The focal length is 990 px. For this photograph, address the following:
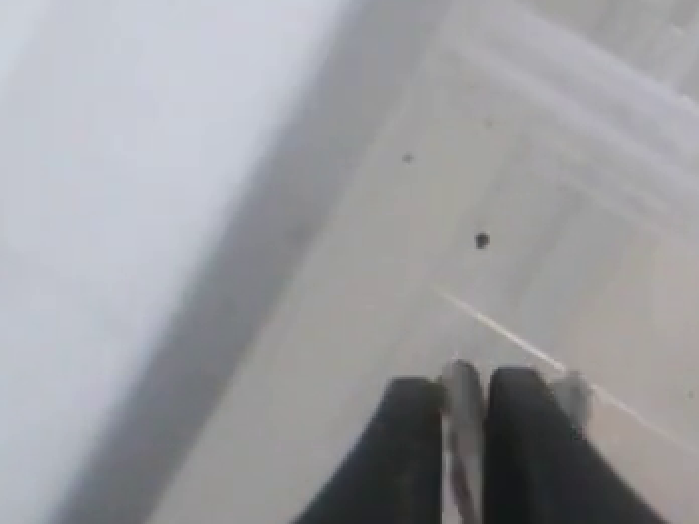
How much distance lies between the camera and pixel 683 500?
0.274 metres

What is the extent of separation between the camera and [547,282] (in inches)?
11.55

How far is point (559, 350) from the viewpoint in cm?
29.1

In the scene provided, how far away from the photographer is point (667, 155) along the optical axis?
0.927 feet

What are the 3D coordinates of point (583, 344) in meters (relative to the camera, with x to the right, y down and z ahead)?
(0.070, 0.025, 0.289)

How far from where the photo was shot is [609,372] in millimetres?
285

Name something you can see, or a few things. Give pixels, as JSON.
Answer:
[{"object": "keys", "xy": [458, 432]}]

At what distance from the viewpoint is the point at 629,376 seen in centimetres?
28.3

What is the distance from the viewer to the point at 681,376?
27.7 cm

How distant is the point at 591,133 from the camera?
291mm

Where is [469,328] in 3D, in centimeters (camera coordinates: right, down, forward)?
(3.7, 2.0, 30.0)
